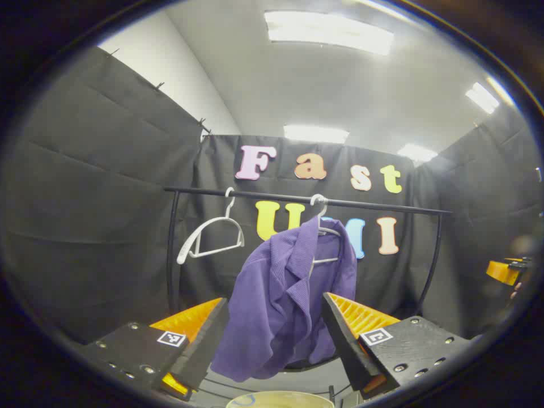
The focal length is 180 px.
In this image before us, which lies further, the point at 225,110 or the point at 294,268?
the point at 225,110

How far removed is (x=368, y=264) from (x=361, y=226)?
333 millimetres

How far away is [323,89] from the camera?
2.137 metres

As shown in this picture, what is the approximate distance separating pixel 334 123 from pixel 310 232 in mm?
3410

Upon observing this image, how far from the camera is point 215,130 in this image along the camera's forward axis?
2.394 m

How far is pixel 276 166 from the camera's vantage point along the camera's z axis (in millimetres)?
1416

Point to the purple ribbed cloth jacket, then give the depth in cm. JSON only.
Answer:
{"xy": [280, 294], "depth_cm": 31.1}

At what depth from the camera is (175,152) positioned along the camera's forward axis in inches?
46.78

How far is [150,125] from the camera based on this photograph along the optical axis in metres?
0.911

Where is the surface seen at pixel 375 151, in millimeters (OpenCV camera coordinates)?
(1002, -579, 1479)

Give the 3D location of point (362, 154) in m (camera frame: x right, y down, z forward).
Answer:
(0.842, -0.523, 1.466)

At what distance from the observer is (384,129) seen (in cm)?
276.4

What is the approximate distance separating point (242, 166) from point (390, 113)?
2.831m

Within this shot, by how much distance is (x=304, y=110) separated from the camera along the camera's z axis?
109.41 inches

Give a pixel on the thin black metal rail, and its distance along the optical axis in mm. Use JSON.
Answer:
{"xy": [303, 199], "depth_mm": 507}

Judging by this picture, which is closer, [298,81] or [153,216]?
[153,216]

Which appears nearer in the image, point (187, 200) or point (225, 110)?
point (187, 200)

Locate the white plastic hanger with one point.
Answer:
[209, 235]

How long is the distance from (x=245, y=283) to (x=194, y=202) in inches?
44.31

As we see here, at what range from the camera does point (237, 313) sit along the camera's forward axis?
0.274 meters
